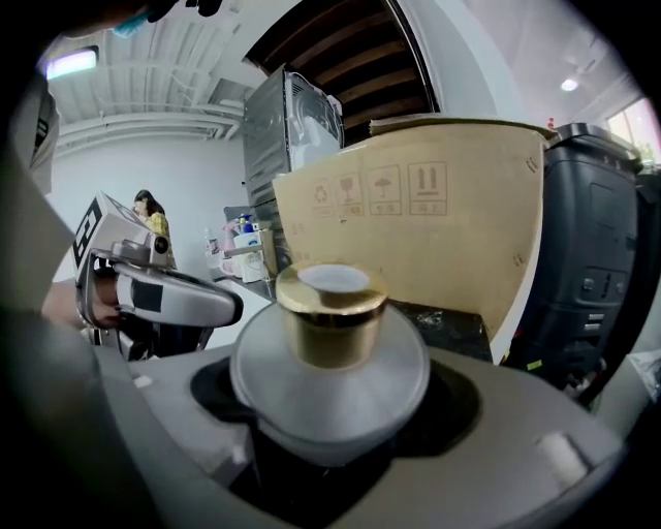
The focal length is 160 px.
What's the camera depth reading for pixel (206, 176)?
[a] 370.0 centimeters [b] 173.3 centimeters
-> b
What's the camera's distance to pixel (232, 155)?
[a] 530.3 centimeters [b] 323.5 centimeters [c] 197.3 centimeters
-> c
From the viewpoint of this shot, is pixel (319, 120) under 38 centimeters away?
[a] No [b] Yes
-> a
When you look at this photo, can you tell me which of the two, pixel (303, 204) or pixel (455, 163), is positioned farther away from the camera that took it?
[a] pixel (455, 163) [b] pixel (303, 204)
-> b
